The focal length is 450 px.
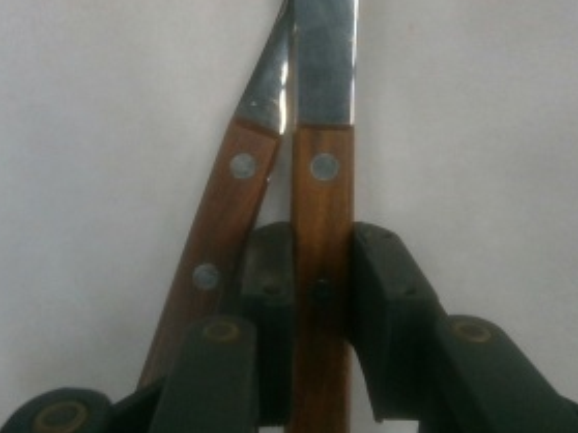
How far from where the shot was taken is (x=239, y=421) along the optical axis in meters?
0.049

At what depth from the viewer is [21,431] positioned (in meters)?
0.051

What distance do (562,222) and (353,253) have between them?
2.78 inches

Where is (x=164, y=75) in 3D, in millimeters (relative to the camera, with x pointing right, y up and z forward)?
(-31, 35, 113)

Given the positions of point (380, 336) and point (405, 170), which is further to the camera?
point (405, 170)

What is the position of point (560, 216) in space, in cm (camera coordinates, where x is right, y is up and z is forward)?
(7.3, 0.0, 12.1)

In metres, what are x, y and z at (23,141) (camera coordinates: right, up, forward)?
(-0.066, 0.019, 0.111)

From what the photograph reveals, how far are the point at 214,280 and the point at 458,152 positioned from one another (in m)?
0.072

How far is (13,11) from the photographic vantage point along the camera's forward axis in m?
0.110

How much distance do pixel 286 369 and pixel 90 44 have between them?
3.65 inches

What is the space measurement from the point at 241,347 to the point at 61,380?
0.253 feet

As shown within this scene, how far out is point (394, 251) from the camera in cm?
8.1

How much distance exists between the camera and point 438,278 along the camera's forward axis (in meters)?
0.120

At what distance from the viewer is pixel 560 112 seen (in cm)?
12.1

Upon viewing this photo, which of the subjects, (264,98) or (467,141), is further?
(467,141)

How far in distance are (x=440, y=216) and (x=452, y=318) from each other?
0.054 m

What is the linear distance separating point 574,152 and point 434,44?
0.048 meters

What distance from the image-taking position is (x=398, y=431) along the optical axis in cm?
11.7

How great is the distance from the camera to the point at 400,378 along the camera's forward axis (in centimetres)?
6.9

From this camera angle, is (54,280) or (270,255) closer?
(270,255)

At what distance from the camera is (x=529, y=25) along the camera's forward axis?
119mm
